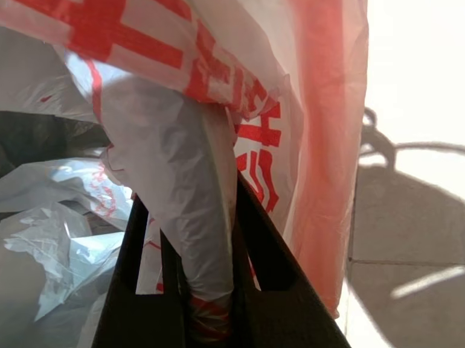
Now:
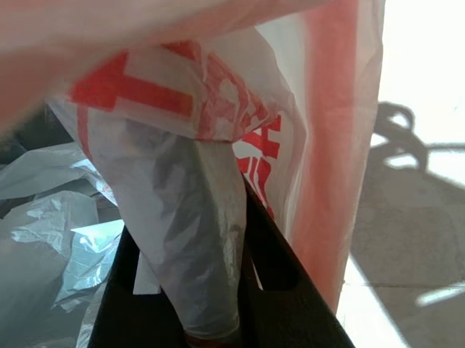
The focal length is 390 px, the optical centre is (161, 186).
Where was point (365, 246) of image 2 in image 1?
[374, 223]
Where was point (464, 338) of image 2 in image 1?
[464, 315]
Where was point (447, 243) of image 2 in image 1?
[454, 221]
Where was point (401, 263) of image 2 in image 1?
[408, 241]
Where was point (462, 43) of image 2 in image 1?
out of view
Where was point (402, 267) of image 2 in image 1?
[408, 244]
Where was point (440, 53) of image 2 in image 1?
out of view
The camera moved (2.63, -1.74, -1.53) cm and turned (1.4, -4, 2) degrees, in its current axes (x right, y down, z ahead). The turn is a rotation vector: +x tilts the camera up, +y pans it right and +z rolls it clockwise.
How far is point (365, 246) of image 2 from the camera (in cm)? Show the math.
Match in image 1: (374, 223)
Lens distortion: small
Without the rotation = (374, 223) rotated by (-1.4, 4, -2) degrees = (413, 226)
Disparity in x = 413 − 365 = 48 px
Pixels from centre = 413 − 161 = 252 px
Depth = (focal length × move right − pixels from centre × move ahead) ÷ disparity = (390 × 2.63 − 252 × (-1.53)) ÷ 48 = (1025.7 − (-385.56)) ÷ 48 = 1411.26 ÷ 48 = 29.4 cm
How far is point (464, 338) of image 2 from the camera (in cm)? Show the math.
Match in image 1: (464, 315)
Lens distortion: too large to triangulate
Depth ≈ 28.8 cm
